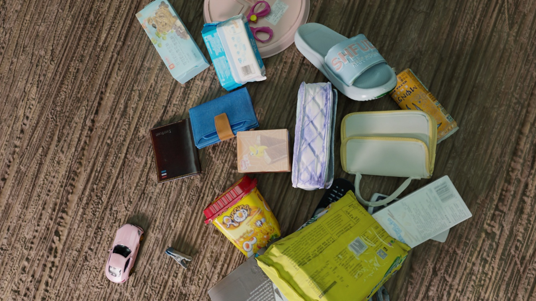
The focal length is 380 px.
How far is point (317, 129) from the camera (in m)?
0.667
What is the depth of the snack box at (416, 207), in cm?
69.6
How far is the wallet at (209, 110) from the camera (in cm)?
77.3
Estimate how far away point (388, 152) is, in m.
0.664
